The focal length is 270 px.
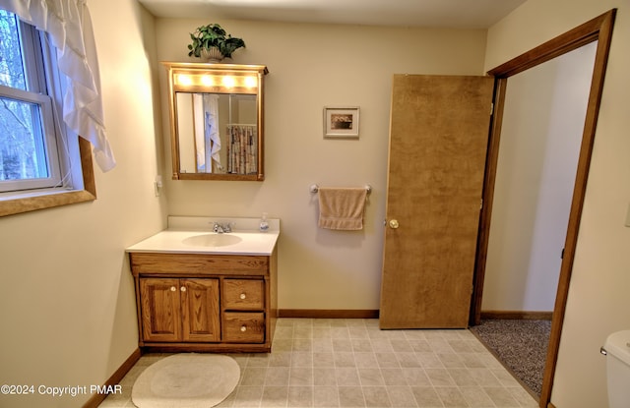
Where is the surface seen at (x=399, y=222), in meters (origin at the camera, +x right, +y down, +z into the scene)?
(0.69, 0.15, 2.23)

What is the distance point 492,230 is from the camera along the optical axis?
7.96ft

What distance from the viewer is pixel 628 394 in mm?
968

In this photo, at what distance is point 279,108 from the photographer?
225cm

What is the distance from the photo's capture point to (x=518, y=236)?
8.00 feet

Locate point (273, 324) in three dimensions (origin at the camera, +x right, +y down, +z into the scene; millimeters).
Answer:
(-336, 973, 2182)

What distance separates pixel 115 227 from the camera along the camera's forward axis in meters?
1.70

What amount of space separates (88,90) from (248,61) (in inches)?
47.3

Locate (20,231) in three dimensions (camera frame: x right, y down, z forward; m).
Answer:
(-1.21, 0.11, 1.11)

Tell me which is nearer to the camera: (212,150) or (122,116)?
(122,116)

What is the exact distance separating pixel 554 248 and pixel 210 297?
2.96m

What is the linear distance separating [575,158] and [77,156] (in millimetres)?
3587

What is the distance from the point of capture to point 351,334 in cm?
228

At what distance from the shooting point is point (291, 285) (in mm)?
2477

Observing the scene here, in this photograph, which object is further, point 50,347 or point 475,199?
point 475,199

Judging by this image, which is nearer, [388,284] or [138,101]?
[138,101]

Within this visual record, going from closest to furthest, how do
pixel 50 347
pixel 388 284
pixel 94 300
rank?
pixel 50 347, pixel 94 300, pixel 388 284

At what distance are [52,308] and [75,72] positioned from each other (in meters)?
1.11

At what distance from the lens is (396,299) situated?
2.32m

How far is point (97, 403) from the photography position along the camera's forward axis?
5.08 feet

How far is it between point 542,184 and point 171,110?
125 inches

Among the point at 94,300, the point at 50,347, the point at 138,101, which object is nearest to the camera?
the point at 50,347

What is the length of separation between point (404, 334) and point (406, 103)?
1.90 metres
